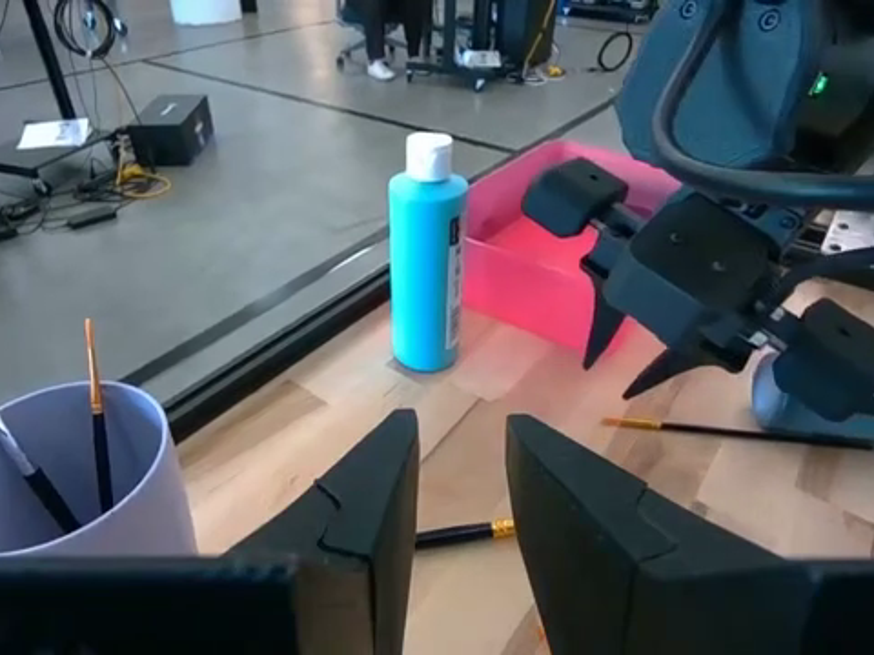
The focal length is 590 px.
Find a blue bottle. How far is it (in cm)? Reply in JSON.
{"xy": [426, 190], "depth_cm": 35.3}
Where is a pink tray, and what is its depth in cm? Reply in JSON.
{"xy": [527, 284], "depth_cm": 43.9}
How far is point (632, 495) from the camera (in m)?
0.072
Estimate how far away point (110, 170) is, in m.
2.879
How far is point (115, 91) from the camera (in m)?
3.635
